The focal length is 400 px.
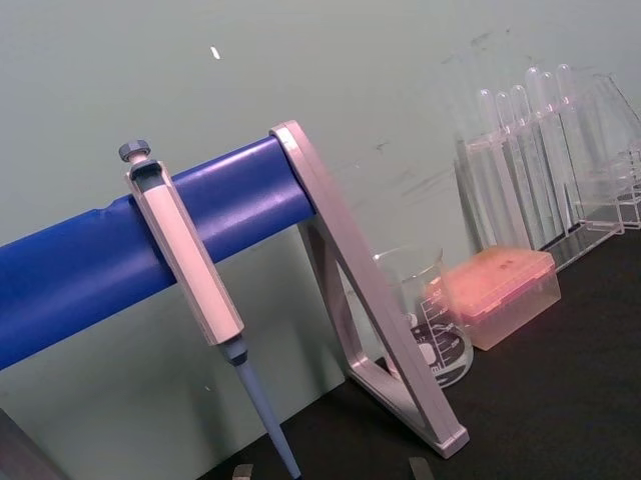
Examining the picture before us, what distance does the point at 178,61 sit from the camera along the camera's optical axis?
0.404 meters

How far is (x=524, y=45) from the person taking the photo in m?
0.573

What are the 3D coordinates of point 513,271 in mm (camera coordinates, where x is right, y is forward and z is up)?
(218, 448, -43)

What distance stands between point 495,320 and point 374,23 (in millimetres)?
378

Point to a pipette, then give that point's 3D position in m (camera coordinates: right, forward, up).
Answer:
(191, 290), at (-0.080, 0.242, -0.035)

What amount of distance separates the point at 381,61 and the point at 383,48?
0.053ft

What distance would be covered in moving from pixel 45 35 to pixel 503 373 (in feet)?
1.772

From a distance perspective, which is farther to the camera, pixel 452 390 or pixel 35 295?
pixel 452 390

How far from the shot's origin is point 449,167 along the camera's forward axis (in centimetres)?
54.0

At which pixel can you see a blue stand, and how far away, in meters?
(90,260), 0.244 meters

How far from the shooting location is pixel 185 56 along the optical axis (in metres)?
0.406

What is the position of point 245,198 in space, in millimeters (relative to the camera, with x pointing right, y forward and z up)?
(-53, 277, 25)

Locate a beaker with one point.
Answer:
(427, 314)

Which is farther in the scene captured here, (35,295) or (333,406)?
(333,406)

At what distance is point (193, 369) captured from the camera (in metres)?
0.432

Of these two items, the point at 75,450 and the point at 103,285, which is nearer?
the point at 103,285

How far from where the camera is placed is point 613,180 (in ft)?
1.779

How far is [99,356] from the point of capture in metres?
0.391

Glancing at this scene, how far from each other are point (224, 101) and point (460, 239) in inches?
14.21

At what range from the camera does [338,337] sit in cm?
44.8
